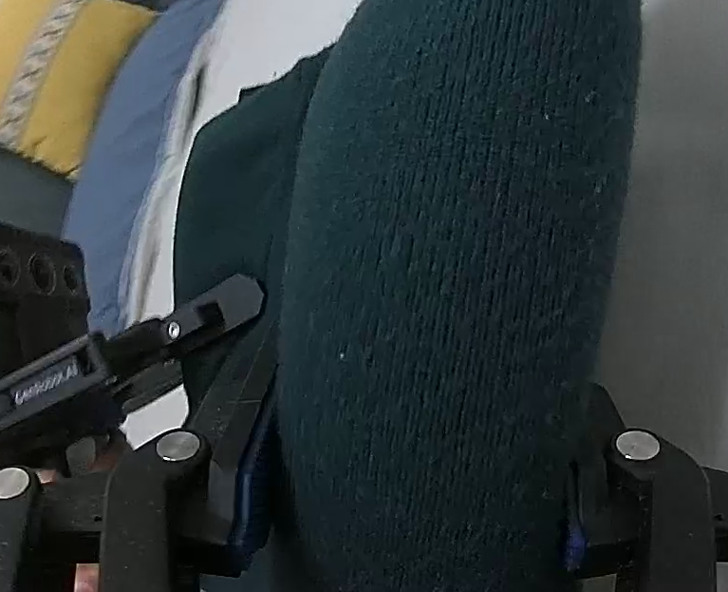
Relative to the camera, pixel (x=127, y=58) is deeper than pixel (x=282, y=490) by 41.3 in.
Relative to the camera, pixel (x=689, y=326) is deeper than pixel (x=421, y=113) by 3.9 in.
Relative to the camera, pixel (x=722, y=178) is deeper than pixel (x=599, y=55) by 3.8 in.
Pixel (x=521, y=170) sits 3.0 in from the camera.
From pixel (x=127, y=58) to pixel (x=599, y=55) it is 50.7 in.
